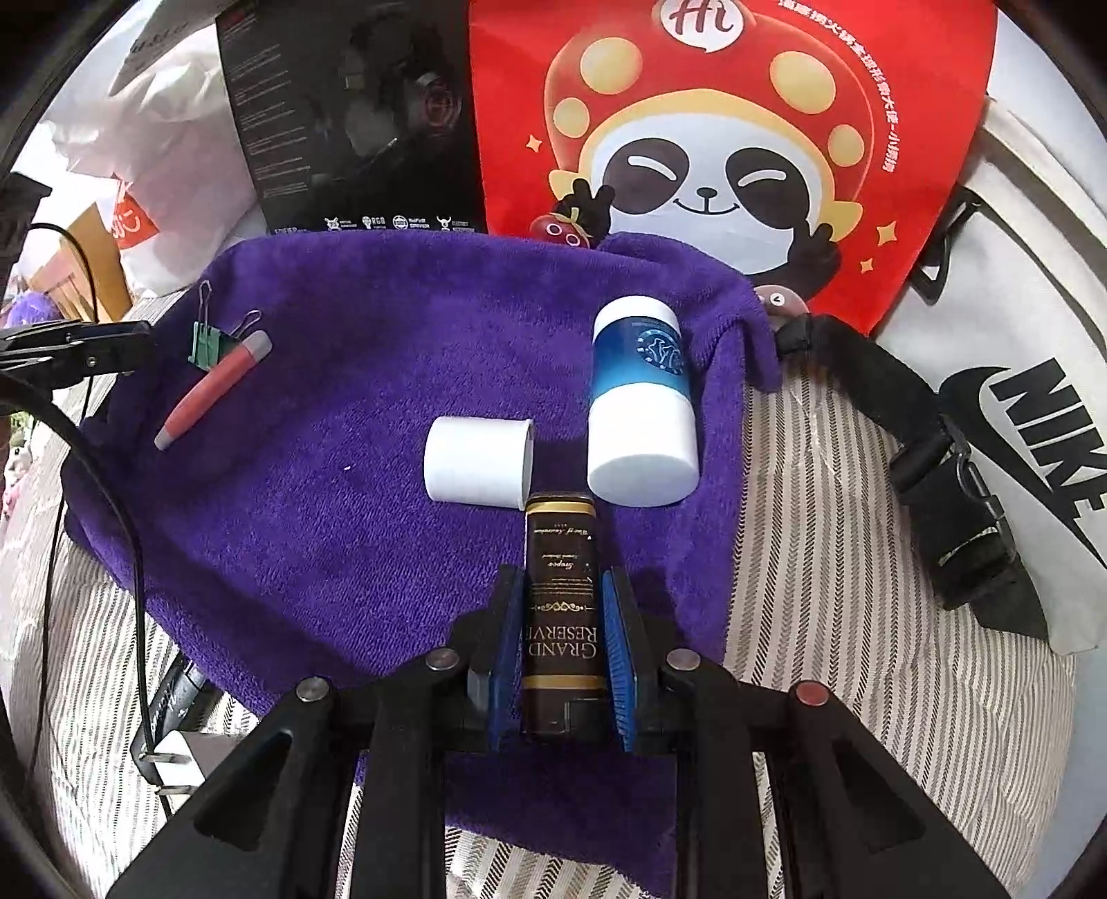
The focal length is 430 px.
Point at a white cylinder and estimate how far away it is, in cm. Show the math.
Position in the image: (474, 460)
Edges: (424, 457), (531, 465)
Size in pixels = sqrt((531 - 424)^2 + (465 - 457)^2) = 107 px
Physical size ≈ 3.4 cm
Distance from the camera = focal length * physical size / size in pixels = 430 * 3.4 / 107 = 13.7 cm
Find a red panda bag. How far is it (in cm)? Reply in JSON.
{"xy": [797, 142], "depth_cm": 11.6}
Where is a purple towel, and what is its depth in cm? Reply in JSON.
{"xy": [297, 548], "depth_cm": 13.4}
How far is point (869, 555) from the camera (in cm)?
14.1
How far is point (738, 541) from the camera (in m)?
0.14
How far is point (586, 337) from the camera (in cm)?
18.4
